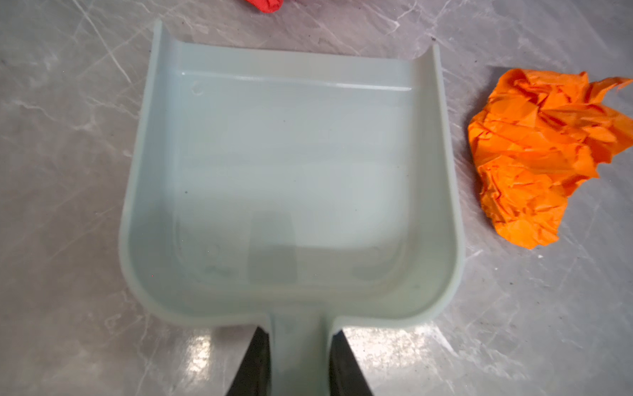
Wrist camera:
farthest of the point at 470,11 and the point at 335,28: The point at 470,11.
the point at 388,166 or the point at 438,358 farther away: The point at 438,358.
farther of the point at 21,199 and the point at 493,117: The point at 493,117.
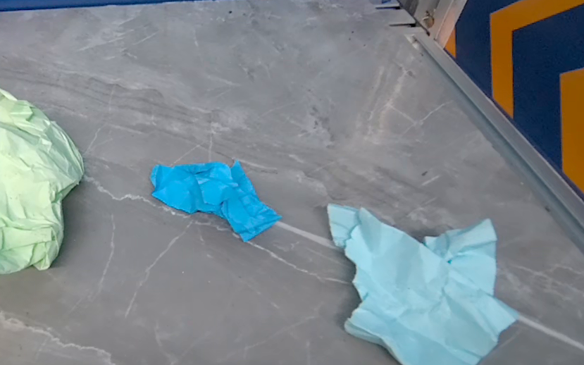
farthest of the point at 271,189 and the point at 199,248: The point at 271,189.
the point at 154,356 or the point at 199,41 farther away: The point at 199,41.
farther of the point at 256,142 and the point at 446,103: The point at 446,103.
